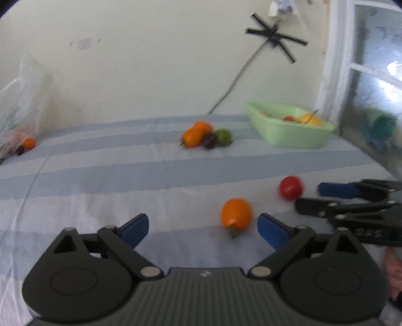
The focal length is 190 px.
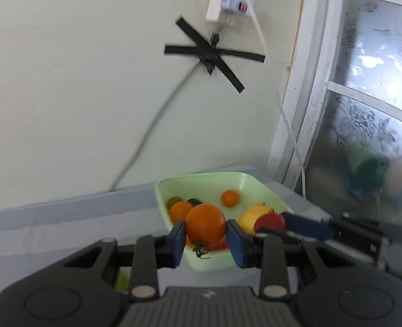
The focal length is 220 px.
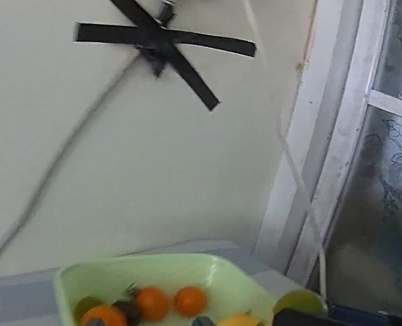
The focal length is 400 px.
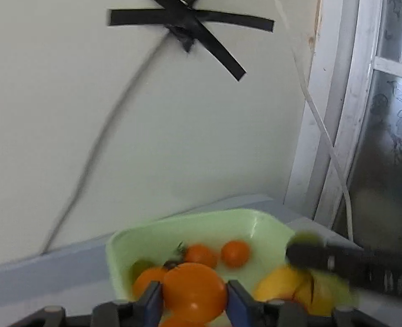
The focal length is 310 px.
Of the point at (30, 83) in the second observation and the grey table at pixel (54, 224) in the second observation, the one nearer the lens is the point at (30, 83) in the second observation.
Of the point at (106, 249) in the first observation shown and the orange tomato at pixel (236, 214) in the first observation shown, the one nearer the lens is the point at (106, 249) in the first observation shown.
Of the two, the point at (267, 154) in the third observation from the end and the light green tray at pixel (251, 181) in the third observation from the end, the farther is the point at (267, 154) in the third observation from the end.
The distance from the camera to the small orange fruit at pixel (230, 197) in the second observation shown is 359 millimeters.
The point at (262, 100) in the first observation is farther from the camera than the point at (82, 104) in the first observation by 144 millimeters.
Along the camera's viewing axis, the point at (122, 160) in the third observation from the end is 378 millimeters out.
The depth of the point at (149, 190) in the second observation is 401 millimeters.
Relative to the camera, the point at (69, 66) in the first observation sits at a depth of 309 millimeters.
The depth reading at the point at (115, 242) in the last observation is 256 millimeters.
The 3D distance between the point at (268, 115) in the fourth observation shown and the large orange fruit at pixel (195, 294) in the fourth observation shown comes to 367 millimeters.
